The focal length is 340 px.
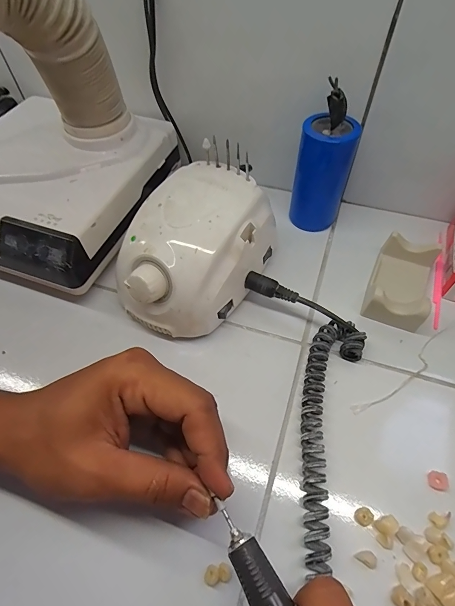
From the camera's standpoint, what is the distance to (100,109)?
0.30m

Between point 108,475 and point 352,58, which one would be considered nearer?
point 108,475

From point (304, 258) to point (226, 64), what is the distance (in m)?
0.23

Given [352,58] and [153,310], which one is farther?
[352,58]

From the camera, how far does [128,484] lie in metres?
0.18

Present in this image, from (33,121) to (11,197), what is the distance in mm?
106

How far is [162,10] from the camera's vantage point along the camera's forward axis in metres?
0.30

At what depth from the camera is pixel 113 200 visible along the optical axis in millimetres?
306

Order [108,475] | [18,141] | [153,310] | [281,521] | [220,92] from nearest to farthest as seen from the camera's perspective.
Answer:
[108,475] < [281,521] < [153,310] < [18,141] < [220,92]

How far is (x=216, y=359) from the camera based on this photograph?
0.28 meters

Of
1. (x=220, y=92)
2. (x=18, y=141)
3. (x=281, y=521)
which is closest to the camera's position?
(x=281, y=521)

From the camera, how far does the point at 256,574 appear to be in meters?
0.16

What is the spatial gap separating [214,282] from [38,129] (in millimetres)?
264

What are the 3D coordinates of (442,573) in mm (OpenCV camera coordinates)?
(125, 157, 197)

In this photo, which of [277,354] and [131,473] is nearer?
[131,473]

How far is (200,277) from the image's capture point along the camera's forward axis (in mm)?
258

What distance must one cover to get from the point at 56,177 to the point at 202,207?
156mm

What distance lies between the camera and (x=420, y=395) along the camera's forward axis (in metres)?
0.26

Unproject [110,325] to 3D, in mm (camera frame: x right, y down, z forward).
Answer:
(-108, 21, 314)

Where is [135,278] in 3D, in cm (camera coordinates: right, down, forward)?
(-6.9, -1.8, 25.2)

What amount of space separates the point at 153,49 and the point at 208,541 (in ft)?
1.32

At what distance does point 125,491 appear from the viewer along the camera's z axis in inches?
7.10

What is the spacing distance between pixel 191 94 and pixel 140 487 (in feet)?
1.25
